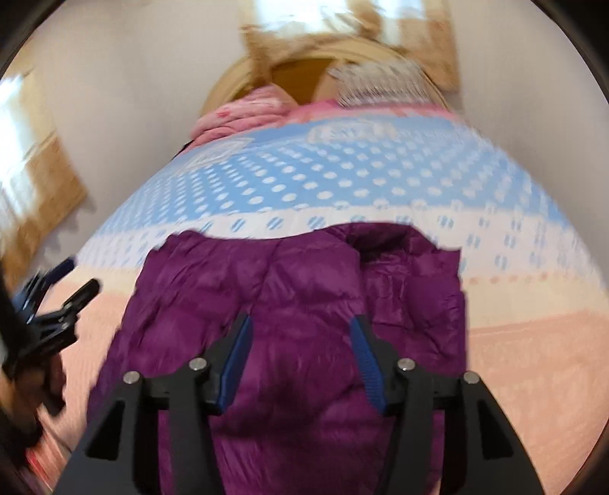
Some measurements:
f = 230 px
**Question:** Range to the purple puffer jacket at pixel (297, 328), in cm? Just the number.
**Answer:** 18

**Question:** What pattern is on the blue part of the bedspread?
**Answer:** The blue part is covered with white polka dots.

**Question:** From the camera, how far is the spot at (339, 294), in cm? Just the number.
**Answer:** 19

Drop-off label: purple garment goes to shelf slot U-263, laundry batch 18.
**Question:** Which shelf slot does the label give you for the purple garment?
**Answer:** Slot U-263

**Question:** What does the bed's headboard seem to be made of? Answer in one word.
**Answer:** Wood

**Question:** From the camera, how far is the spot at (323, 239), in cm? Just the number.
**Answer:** 23

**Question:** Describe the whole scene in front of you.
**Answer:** You are facing a bed in a room with pale walls and patterned curtains over bright windows. A quilted purple garment lies on the near part of the bed, with your two gripper fingers reaching toward it. Pillows and pink bedding are at the far end, and another dark gripper-like device is at the left edge.

